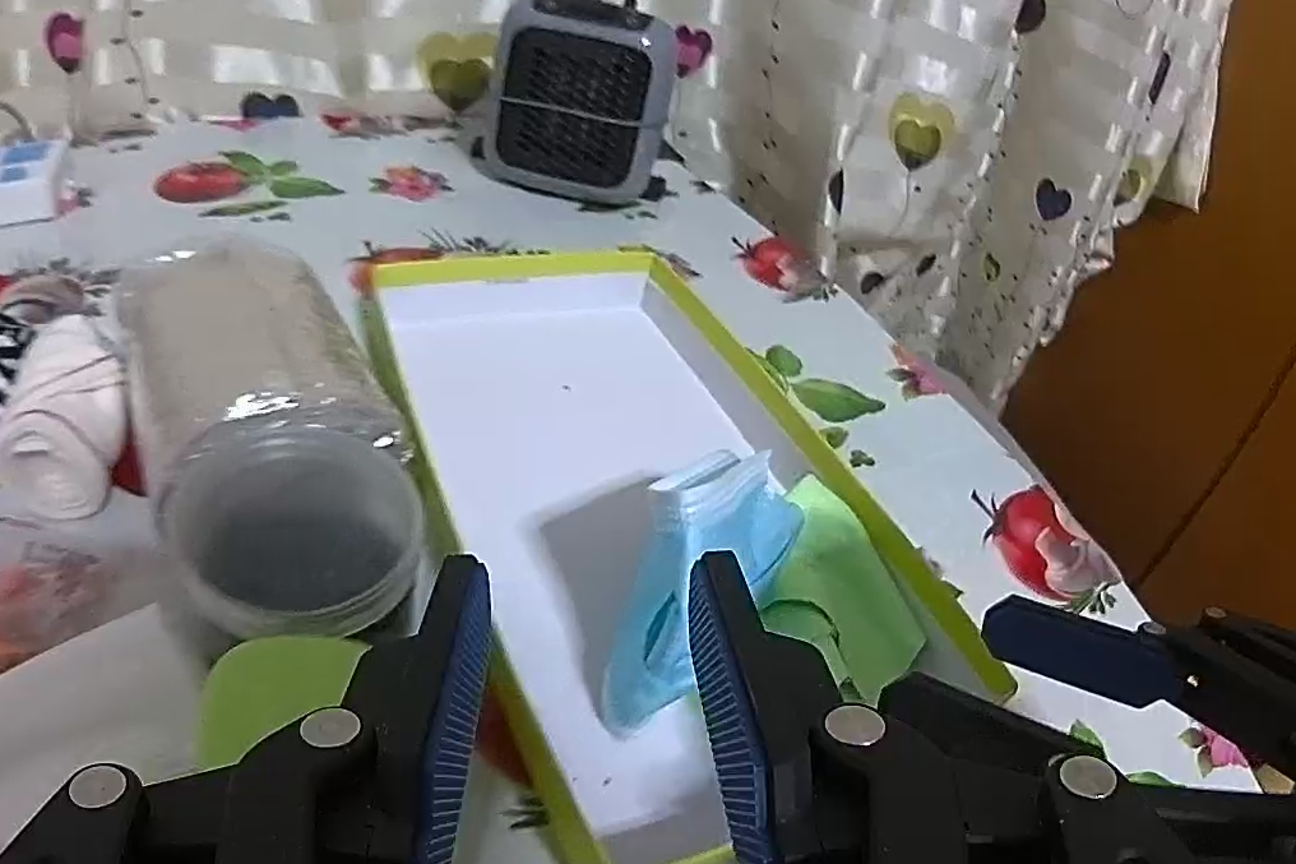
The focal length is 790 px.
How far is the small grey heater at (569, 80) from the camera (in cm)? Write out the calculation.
Real span ≈ 11.8 cm
Endpoints: (495, 56), (667, 113)
Apparent span = √((667 − 495)² + (113 − 56)²) = 181 px
Distance = focal length × real span / apparent span = 790 × 11.8 / 181 = 51.5 cm
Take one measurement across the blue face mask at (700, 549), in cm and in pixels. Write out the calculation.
Real span ≈ 9.2 cm
Endpoints: (602, 718), (756, 455)
Apparent span = √((756 − 602)² + (718 − 455)²) = 305 px
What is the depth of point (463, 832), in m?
0.19
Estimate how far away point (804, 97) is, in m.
0.61
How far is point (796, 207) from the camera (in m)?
0.67
